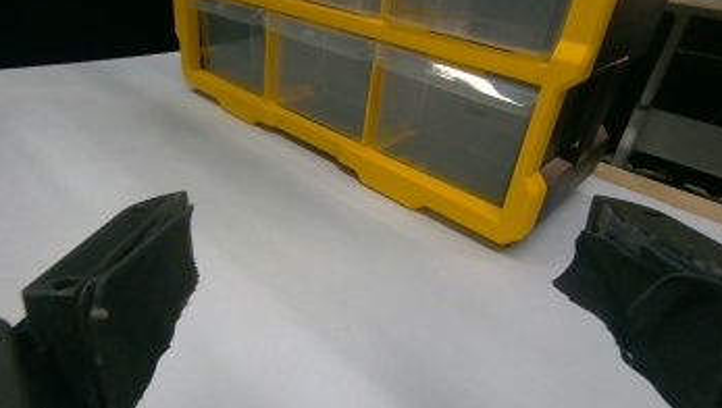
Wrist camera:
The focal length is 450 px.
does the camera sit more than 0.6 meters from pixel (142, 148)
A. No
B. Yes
A. No
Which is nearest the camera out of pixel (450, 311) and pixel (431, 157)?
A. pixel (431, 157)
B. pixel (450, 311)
B. pixel (450, 311)
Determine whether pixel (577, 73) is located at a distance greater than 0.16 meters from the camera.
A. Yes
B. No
A. Yes
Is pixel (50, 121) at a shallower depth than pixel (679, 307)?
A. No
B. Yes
A. No
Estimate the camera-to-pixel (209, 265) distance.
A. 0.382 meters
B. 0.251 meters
B. 0.251 meters
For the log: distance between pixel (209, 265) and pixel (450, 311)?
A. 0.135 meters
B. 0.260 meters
A. 0.135 meters
